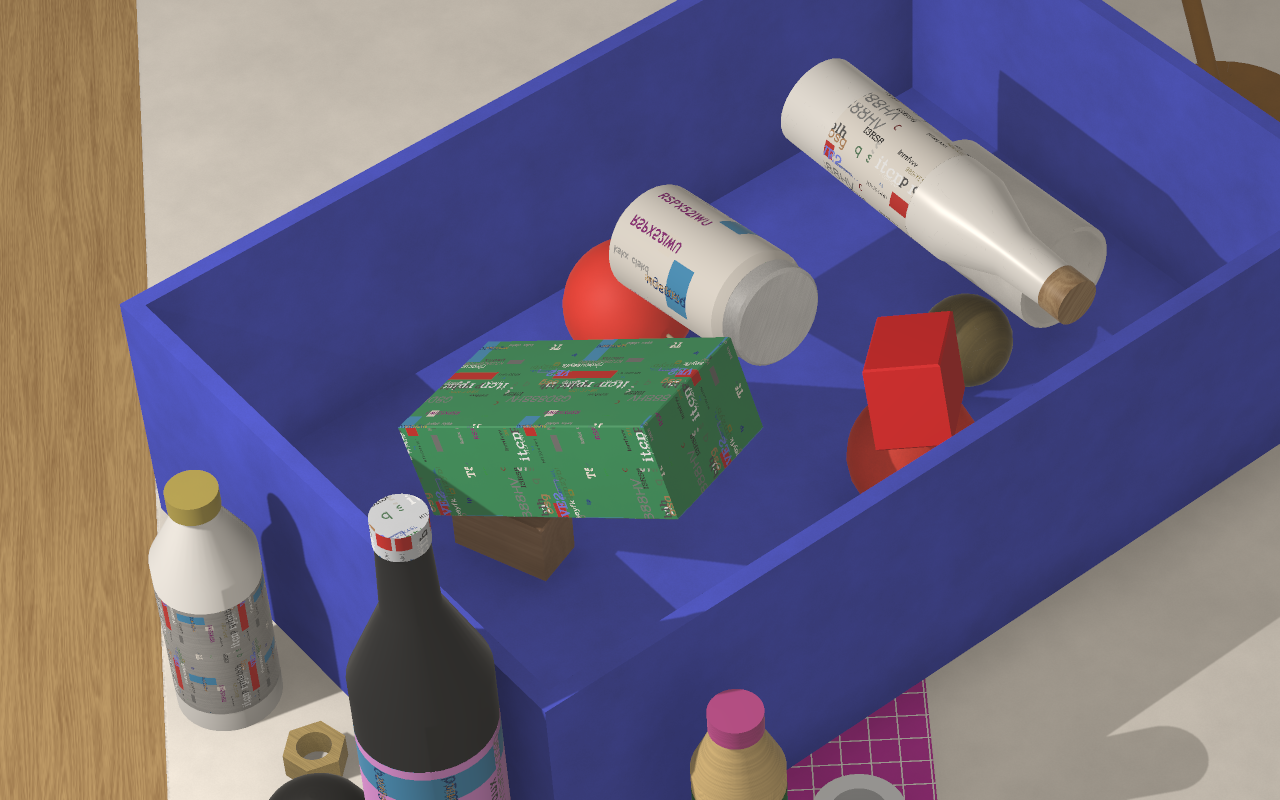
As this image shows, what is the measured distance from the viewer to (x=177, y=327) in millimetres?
2187

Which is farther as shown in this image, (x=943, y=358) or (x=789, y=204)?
(x=789, y=204)

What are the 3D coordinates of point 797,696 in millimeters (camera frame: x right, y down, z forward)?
(86, 162, 2080)

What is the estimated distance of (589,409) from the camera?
2109mm

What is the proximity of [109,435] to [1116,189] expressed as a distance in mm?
1290

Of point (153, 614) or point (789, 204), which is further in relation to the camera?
point (153, 614)

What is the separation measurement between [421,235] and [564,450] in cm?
23.0

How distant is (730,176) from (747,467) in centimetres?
24.7

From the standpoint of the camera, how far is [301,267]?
2227 mm

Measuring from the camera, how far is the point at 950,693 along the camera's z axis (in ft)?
7.059

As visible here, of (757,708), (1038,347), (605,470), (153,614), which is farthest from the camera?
(153,614)

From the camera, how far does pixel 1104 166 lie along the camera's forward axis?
2375 millimetres

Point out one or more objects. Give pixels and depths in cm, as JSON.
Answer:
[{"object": "bottle", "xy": [926, 184], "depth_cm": 223.5}, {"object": "box", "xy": [582, 428], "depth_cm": 209.4}]

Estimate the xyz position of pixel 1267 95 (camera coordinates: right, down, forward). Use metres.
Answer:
(0.408, -0.198, 2.472)

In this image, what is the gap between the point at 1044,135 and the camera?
7.918ft

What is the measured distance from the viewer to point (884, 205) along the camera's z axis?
89.02 inches

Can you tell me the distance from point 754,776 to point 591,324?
0.414 m

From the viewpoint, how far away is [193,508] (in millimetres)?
2052
